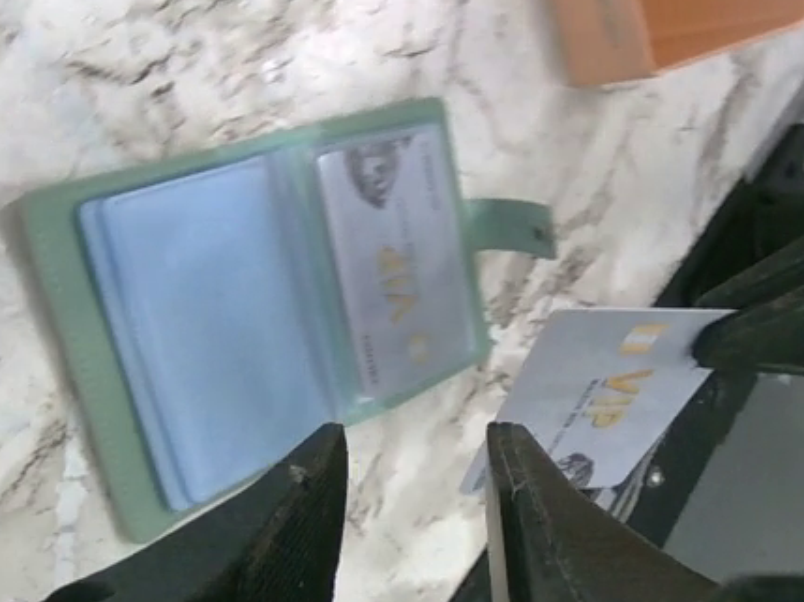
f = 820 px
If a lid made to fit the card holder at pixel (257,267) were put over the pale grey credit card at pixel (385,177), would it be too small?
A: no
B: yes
A
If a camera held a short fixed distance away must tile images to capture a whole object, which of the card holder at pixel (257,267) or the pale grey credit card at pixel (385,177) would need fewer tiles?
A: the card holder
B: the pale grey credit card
B
